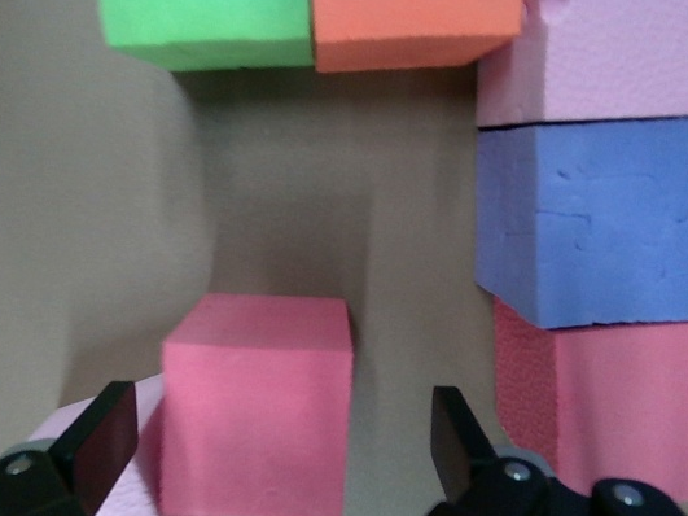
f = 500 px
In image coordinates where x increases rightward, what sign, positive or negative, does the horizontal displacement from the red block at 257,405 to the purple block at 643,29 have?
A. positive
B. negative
A
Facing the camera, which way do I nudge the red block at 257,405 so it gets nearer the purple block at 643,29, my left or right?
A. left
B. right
A
